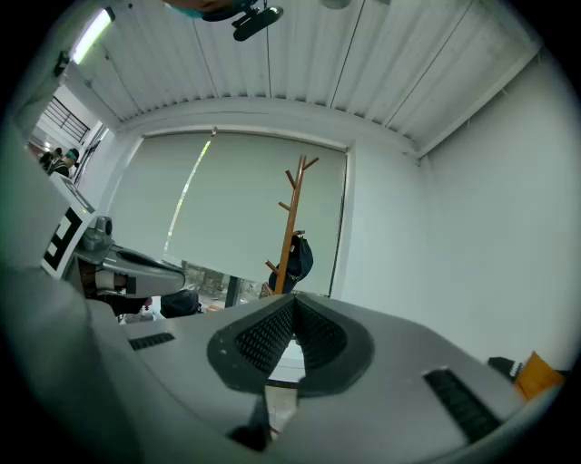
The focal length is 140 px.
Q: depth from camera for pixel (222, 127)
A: 55.1 in from the camera.
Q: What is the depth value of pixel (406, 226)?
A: The camera is 44.7 in from pixel (406, 226).
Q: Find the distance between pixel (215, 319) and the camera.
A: That's 2.4 in.
